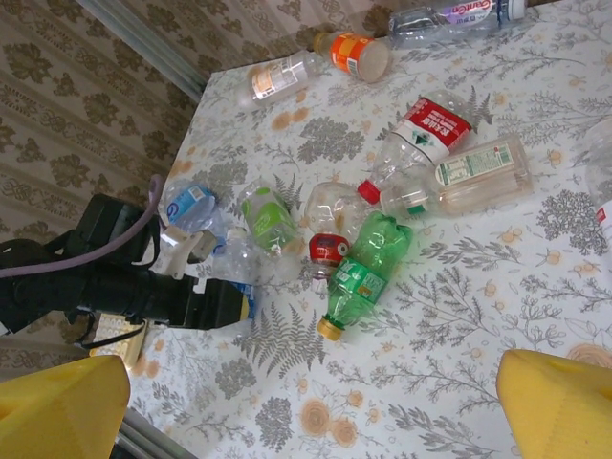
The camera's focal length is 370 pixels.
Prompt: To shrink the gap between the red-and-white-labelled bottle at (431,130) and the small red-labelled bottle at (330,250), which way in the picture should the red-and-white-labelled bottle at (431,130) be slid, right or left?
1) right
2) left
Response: 2

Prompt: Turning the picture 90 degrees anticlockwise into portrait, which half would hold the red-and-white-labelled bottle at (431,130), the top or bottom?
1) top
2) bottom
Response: 1

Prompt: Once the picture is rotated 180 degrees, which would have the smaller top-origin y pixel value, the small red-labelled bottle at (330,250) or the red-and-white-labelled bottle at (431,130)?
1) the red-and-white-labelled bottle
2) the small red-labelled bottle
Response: 2

